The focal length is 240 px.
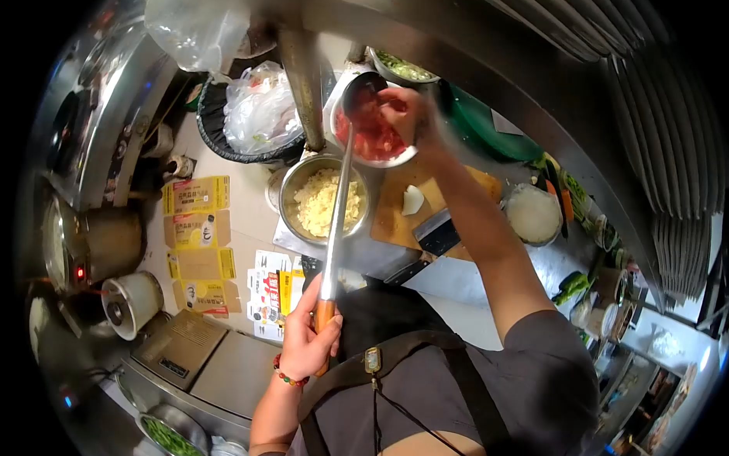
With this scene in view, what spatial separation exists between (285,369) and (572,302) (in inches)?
43.27

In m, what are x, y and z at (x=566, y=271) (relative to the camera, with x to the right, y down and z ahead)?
(0.779, 0.154, 0.666)

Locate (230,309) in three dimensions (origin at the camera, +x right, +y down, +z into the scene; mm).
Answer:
(-903, 525, 1351)

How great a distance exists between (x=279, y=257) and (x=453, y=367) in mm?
1317

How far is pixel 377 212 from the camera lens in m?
0.548

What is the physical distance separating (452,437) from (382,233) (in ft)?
1.479

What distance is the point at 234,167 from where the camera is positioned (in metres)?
1.262

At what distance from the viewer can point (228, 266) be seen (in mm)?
1317

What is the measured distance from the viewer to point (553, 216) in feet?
1.570

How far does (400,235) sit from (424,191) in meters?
0.120

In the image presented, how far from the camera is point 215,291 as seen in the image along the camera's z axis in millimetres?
1327

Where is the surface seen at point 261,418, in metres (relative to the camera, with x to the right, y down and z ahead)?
(-0.168, 0.291, 0.258)

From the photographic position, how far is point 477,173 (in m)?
0.568

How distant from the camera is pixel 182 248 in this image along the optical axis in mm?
1228

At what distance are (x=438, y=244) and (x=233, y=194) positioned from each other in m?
1.236

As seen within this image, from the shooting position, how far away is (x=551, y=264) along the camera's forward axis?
0.655 meters

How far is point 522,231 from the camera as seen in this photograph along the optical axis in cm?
51.6
